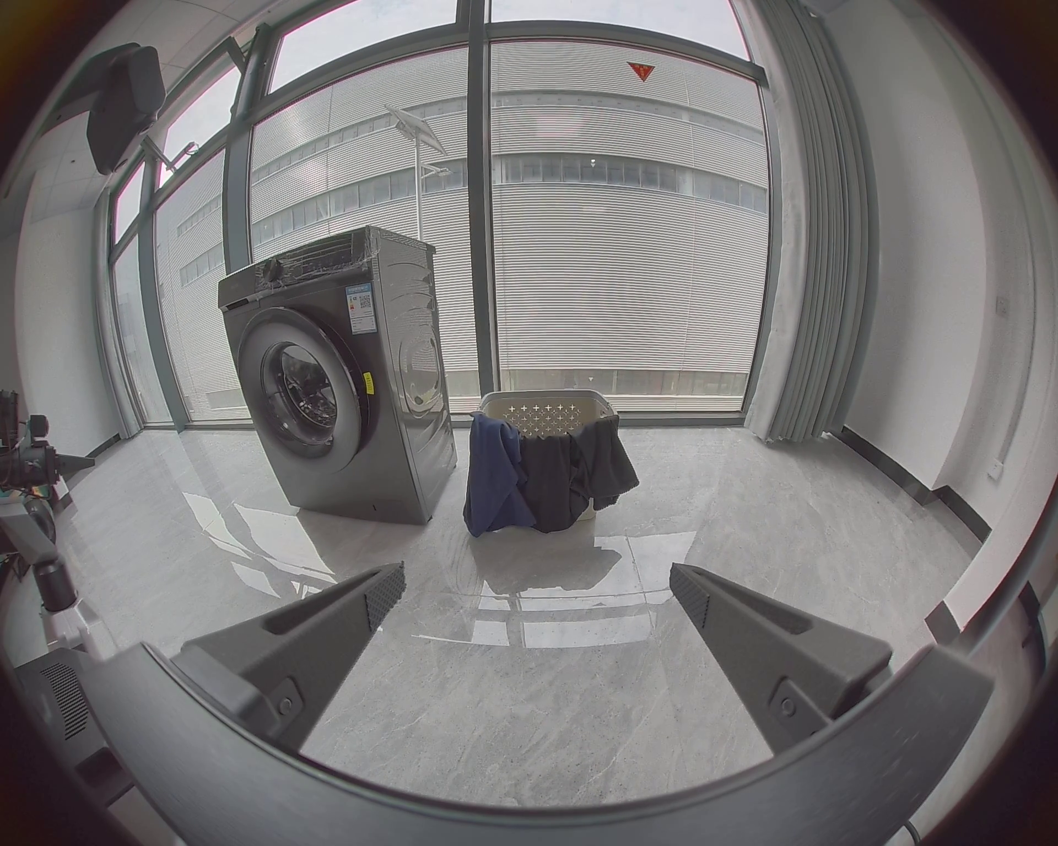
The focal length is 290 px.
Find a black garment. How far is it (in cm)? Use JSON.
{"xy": [586, 465], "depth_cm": 70.8}
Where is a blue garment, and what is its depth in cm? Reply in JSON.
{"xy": [494, 506], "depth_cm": 72.0}
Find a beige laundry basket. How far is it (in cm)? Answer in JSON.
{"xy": [534, 412], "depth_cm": 95.5}
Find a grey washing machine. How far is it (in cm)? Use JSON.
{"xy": [332, 324], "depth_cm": 57.4}
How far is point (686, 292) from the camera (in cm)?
123.9
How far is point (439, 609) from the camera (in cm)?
59.8
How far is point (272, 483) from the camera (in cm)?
101.5
